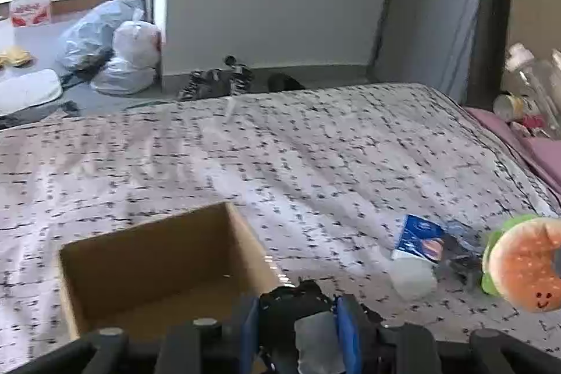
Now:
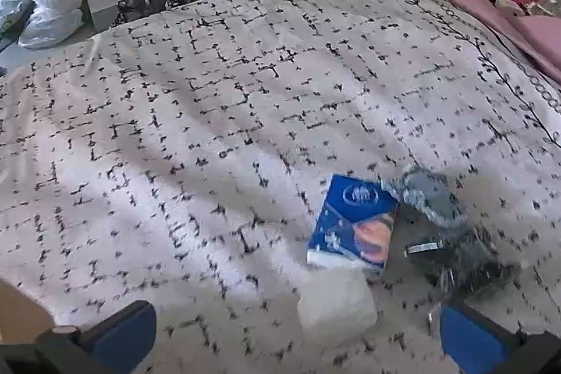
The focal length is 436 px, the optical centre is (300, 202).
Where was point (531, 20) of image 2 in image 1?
[534, 141]
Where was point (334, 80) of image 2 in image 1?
[402, 163]
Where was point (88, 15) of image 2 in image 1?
[158, 76]
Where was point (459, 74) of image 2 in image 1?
[482, 170]
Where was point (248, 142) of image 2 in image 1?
[350, 190]
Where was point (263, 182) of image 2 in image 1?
[361, 215]
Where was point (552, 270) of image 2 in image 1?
hidden
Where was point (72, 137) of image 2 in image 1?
[224, 163]
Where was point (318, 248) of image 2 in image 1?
[401, 248]
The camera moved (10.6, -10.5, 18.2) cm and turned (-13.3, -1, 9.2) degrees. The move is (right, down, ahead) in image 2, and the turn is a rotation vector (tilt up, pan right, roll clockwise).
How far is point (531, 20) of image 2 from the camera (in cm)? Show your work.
Match in image 1: (534, 141)
Lens distortion: too large to triangulate
Depth by eye ≈ 49.5 cm
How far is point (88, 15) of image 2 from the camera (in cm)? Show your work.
Match in image 1: (158, 76)
Lens distortion: too large to triangulate
Depth by eye ≈ 126.7 cm
